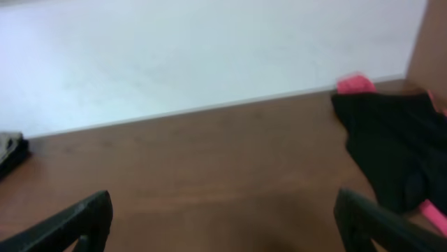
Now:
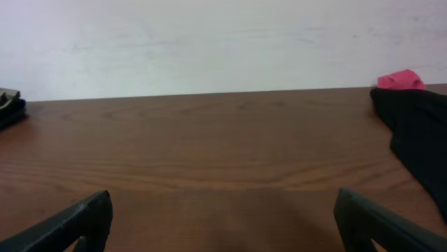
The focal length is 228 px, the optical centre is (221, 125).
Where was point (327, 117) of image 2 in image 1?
[297, 124]
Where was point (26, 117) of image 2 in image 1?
[31, 154]
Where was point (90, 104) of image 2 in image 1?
[88, 134]
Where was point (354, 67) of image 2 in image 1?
[317, 75]
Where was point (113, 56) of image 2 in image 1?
[104, 90]
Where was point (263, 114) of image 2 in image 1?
[243, 127]
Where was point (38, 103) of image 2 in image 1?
[40, 138]
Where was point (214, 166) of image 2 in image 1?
[207, 182]
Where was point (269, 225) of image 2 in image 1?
[254, 226]
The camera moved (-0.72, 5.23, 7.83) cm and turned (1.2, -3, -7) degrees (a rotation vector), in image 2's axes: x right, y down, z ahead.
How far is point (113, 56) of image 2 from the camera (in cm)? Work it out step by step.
Match in image 1: (104, 90)
Lens distortion: small
Corrected for the turn = (104, 90) rotated by (-1.2, 3, 7) degrees = (124, 83)
Parallax in y = 83 - 56 = 27 px
Pixels from centre = 83 - 125 = -42 px
Depth = (focal length · move down - pixels from centre · move ahead) / parallax = (228 · 5.23 - (-42) · 7.83) / 27 = (1192.44 - (-328.86)) / 27 = 1521.3 / 27 = 56.3 cm
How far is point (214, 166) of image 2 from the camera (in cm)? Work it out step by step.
Match in image 1: (207, 182)
Lens distortion: small
Corrected for the turn = (207, 182) rotated by (-1.2, 3, 7) degrees = (212, 186)
Parallax in y = 186 - 166 = 20 px
Pixels from centre = 186 - 125 = 61 px
Depth = (focal length · move down - pixels from centre · move ahead) / parallax = (228 · 5.23 - 61 · 7.83) / 20 = (1192.44 - 477.63) / 20 = 714.81 / 20 = 35.7 cm
